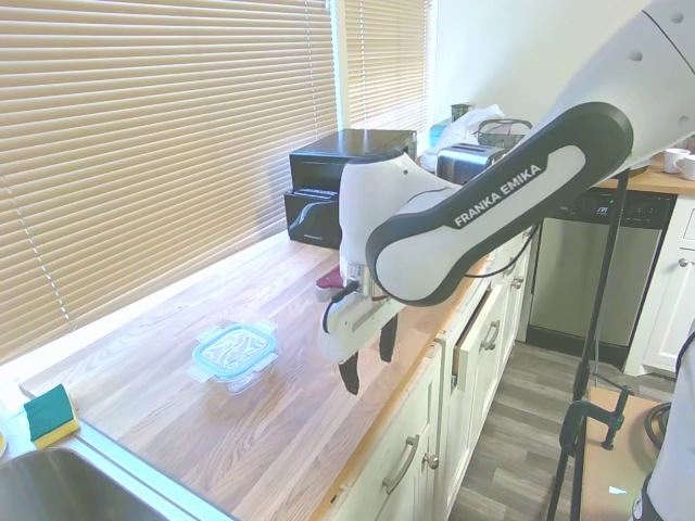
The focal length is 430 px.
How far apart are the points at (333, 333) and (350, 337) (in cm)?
2.7
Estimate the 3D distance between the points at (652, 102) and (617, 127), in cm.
3.4
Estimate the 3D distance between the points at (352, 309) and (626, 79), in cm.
35.6
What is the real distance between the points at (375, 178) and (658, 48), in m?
0.267
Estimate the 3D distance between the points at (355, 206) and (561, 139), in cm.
23.3
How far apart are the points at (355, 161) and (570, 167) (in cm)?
23.5
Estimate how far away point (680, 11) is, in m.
0.313
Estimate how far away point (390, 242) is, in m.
0.411
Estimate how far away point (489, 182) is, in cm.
36.4
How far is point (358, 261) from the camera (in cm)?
53.6
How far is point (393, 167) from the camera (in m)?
0.484
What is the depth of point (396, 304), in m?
0.642
